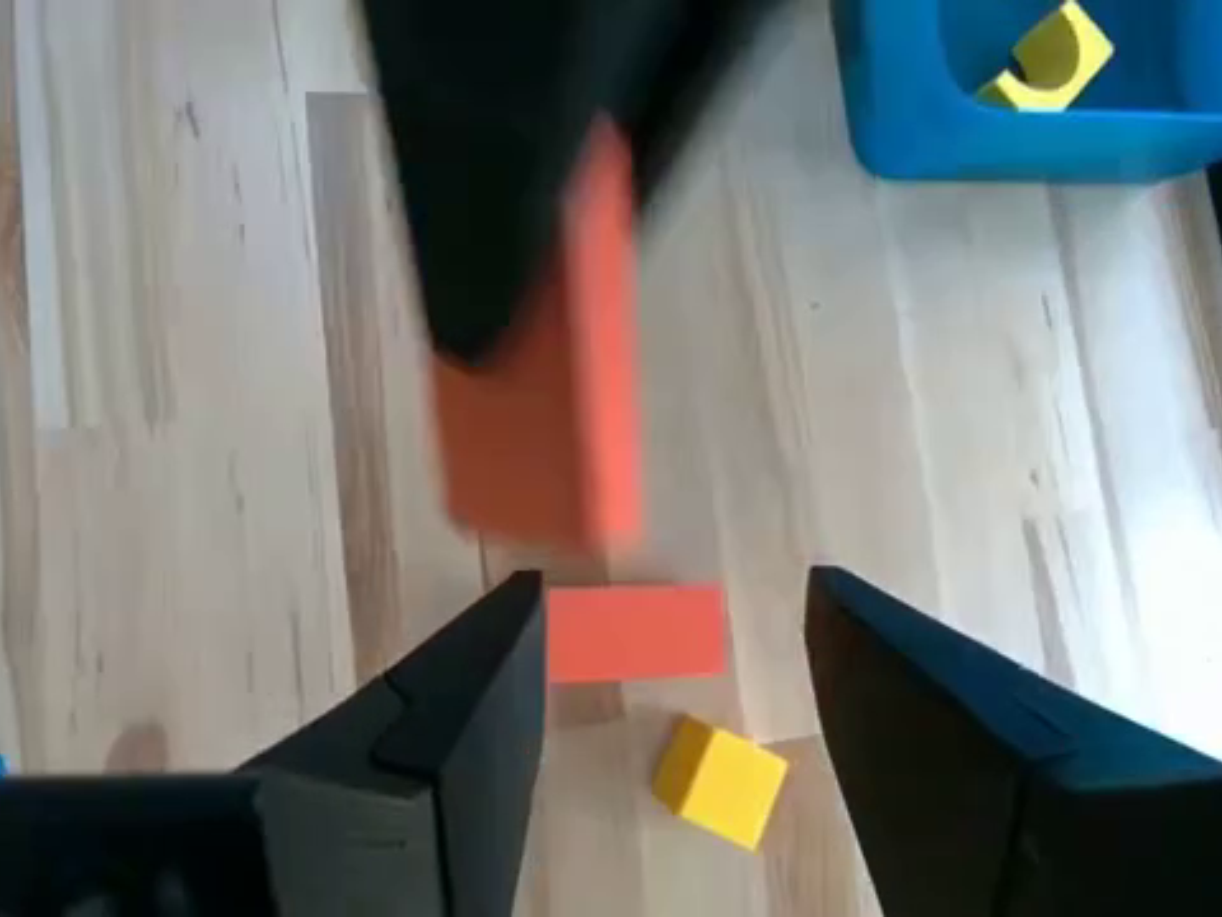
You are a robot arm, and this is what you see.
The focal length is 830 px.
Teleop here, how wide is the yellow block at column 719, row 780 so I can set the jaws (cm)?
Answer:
Around 3.8 centimeters across.
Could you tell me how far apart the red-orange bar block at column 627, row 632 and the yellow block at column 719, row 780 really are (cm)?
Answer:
~5.6 centimeters
